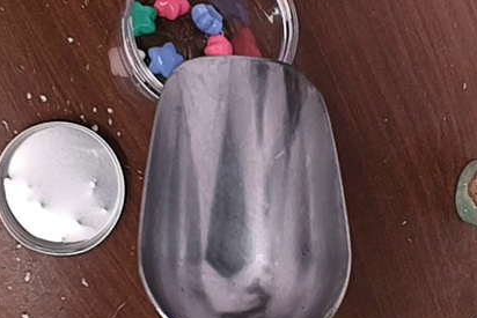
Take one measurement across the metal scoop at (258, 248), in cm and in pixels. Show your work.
True span ≈ 5.6 cm
Opposite edges: (141, 253), (349, 245)
Span in pixels = √((349 − 141)² + (253 − 245)²) = 208 px
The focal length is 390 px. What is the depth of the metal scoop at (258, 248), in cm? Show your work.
Distance = focal length × true span / span in pixels = 390 × 5.6 / 208 = 10.5 cm
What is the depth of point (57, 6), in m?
0.225
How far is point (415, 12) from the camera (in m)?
0.349
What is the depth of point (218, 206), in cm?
10.3
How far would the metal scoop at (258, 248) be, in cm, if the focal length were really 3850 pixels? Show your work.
Distance = focal length × true span / span in pixels = 3850 × 5.6 / 208 = 103.7 cm
